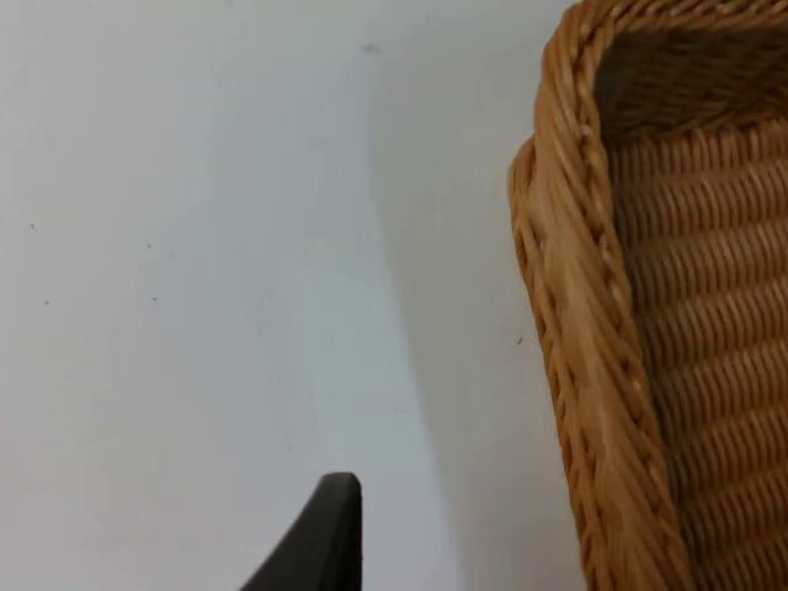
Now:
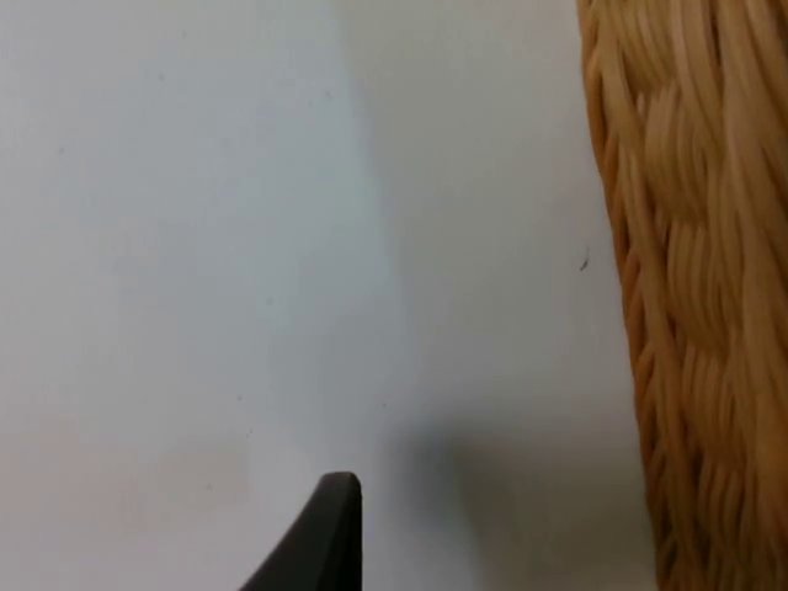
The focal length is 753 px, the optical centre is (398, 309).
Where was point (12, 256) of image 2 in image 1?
[207, 301]
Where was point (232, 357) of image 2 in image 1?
[315, 371]
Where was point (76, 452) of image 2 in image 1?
[227, 416]
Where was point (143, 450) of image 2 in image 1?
[262, 420]
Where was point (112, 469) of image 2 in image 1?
[245, 429]
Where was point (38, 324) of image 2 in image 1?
[216, 340]
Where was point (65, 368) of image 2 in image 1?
[226, 366]
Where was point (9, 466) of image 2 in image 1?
[191, 419]
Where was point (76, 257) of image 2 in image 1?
[239, 305]
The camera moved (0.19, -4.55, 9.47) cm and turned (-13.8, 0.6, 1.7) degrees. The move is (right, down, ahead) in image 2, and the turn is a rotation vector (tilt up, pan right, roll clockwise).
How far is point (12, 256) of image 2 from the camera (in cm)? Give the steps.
In image 1: (207, 301)
Lens distortion: small
With the camera's turn undone = (207, 301) rotated by (13.8, -0.6, -1.7) degrees = (189, 121)
Disparity in x = 189 − 12 = 177 px
Pixels from centre = 189 − 398 = -209 px
Depth = (focal length × move right − pixels from centre × move ahead) / disparity = (753 × 0.19 − (-209) × 9.47) / 177 = (143.07 − (-1979.23)) / 177 = 2122.3 / 177 = 12.0 cm
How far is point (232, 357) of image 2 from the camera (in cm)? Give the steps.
In image 1: (315, 371)
Lens distortion: small
With the camera's turn undone = (315, 371) rotated by (13.8, -0.6, -1.7) degrees = (305, 191)
Disparity in y = 191 − 357 = -166 px
Pixels from centre = 191 − 309 = -118 px
Depth = (focal length × move down − pixels from centre × move ahead) / disparity = (753 × (-4.55) − (-118) × 9.47) / (-166) = (-3426.15 − (-1117.46)) / (-166) = -2308.69 / (-166) = 13.9 cm
